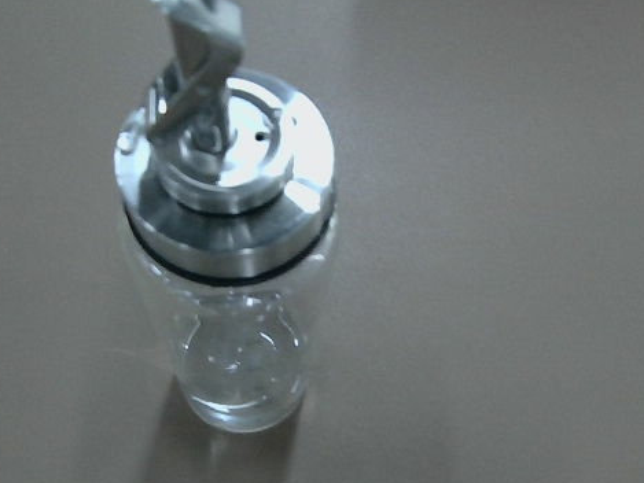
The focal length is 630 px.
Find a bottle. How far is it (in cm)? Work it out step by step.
Position in the image: (224, 158)
Edge pixels: (124, 206), (333, 195)
Size in the image = sqrt((333 - 124)^2 + (206 - 195)^2) = 209 px
True size ≈ 4.9 cm
Depth = focal length * true size / size in the image = 630 * 4.9 / 209 = 14.8 cm
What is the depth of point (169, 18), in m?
0.105
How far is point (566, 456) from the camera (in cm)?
28.8
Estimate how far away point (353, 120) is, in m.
0.354
